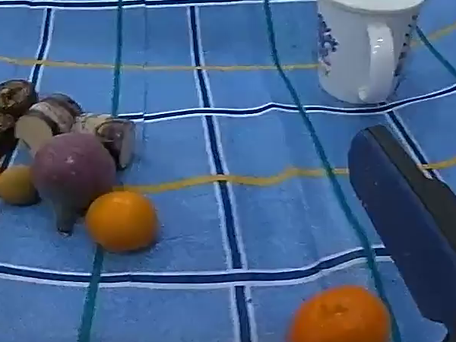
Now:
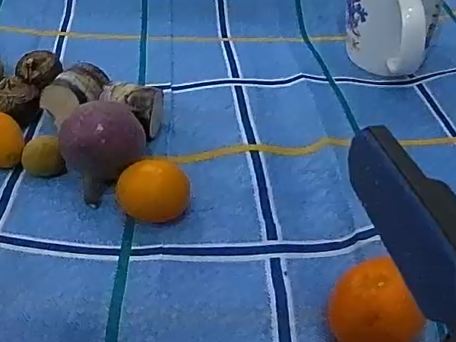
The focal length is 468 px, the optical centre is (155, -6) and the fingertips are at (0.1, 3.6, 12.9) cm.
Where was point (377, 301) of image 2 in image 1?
[337, 329]
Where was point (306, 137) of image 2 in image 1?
[274, 168]
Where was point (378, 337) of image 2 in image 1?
out of view
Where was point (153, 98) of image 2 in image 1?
[124, 129]
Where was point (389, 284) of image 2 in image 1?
[350, 313]
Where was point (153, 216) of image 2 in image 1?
[123, 244]
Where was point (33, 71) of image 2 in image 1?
[9, 100]
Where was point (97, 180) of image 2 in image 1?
[69, 209]
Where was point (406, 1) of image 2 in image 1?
[376, 32]
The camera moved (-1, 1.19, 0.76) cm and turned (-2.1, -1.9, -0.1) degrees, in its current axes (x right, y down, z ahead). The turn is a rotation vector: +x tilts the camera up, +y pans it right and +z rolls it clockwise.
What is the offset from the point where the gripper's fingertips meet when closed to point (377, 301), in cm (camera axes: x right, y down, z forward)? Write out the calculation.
In image 1: (337, 329)
Lens distortion: too large to triangulate
Depth ≈ 14.5 cm
Right of the camera ≈ 9.1 cm
Down from the camera ≈ 12.6 cm
Offset = (right, down, depth) - fingertips = (9.1, 12.6, 14.5) - (0.1, 3.6, 12.9) = (9.0, 9.0, 1.6) cm
Would closing now pinch that exact spot? no
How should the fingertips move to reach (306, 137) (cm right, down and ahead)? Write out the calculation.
In image 1: (274, 168)
Lens distortion: too large to triangulate
Depth ≈ 28.5 cm
Right of the camera ≈ 9.9 cm
Down from the camera ≈ 9.4 cm
Offset = (right, down, depth) - fingertips = (9.9, 9.4, 28.5) - (0.1, 3.6, 12.9) = (9.8, 5.8, 15.6) cm
Would closing now pinch that exact spot? no
